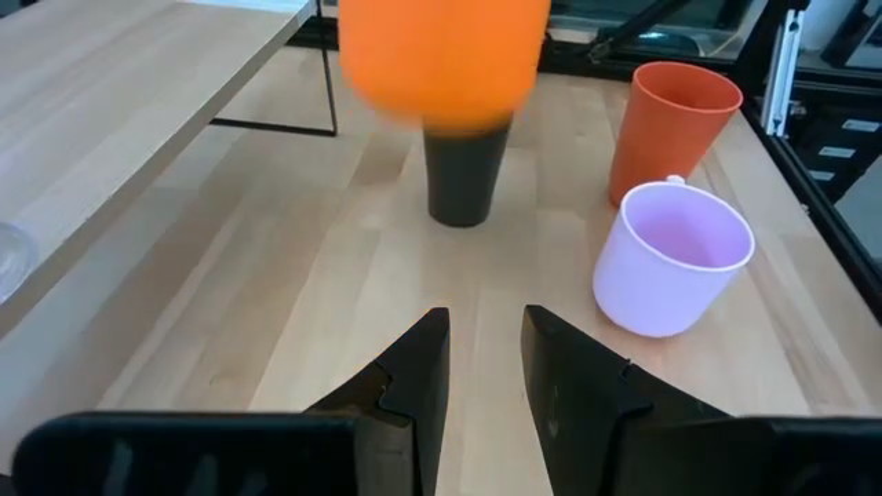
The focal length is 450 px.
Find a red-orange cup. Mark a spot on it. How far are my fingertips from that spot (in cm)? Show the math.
Where the fingertips would meet: pixel (486, 331), depth: about 11.0 cm
Red-orange cup: pixel (703, 97), depth: about 38.9 cm
Forward = object depth - fingertip depth = 38.9 - 11.0 = 27.9 cm
Right of the fingertips: about 21.7 cm
Down from the fingertips: about -15.6 cm
Distance = sqrt(forward^2 + right^2 + down^2) = sqrt(27.9^2 + 21.7^2 + (-15.6)^2) = 38.6 cm
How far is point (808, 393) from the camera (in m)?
0.319
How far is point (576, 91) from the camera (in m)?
0.619
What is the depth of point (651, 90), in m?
0.395
